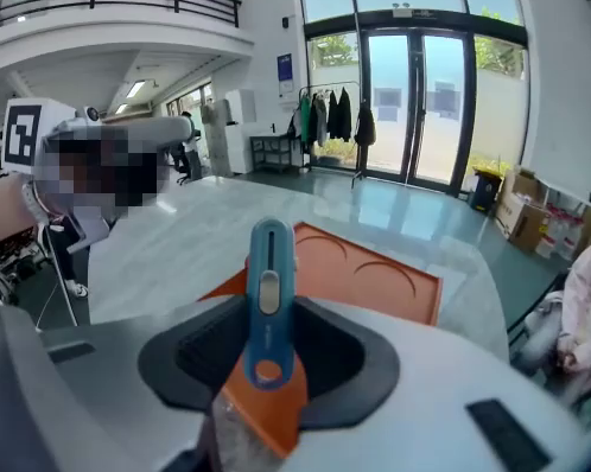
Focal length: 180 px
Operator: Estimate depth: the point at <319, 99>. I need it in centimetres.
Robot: 221.3
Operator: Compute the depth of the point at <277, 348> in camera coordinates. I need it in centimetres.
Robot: 12.0
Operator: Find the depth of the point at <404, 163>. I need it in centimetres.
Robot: 251.5
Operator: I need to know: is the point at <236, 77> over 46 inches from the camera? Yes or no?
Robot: yes
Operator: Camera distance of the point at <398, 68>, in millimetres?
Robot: 1741
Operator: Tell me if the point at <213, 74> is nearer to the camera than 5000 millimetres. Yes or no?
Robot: yes
